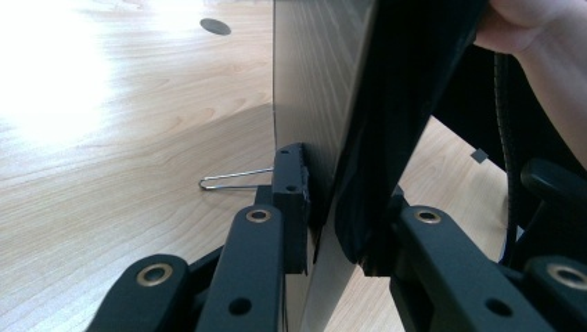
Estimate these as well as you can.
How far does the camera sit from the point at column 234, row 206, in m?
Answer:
0.271m.
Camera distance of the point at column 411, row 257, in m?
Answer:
Its depth is about 0.068m.
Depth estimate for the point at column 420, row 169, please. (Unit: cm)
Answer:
That's 42.1cm.
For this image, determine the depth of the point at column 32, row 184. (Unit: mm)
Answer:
219mm or so.
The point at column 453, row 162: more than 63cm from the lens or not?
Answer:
no
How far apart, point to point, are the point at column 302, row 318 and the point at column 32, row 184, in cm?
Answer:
22.7cm or so.
